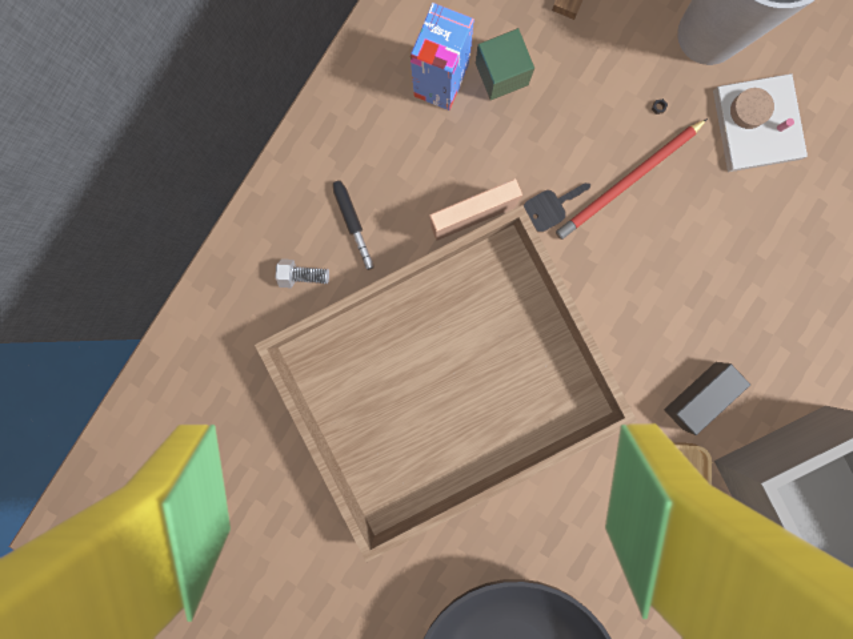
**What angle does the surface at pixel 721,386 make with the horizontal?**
Approximately 0 degrees.

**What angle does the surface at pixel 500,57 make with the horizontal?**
Approximately 0 degrees.

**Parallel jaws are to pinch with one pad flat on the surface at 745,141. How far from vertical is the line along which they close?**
Approximately 0 degrees.

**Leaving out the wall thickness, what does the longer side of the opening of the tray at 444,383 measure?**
Approximately 8 inches.

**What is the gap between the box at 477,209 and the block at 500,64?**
Approximately 3 inches.

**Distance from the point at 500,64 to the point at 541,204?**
Approximately 4 inches.

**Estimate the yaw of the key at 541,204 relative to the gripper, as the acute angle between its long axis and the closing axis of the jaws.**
Approximately 30 degrees.

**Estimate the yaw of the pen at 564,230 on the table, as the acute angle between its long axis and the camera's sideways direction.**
Approximately 38 degrees.

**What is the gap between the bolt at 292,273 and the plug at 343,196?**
Approximately 1 inch.

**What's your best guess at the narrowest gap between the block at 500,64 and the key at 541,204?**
Approximately 3 inches.

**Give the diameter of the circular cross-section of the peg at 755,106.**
Approximately 1 inch.

